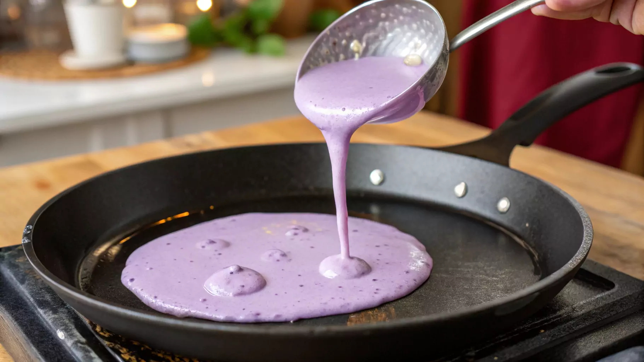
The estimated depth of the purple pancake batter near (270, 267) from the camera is 22.4 inches.
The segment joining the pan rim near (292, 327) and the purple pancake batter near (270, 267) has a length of 5.1 inches.
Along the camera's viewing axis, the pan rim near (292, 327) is 17.4 inches out.
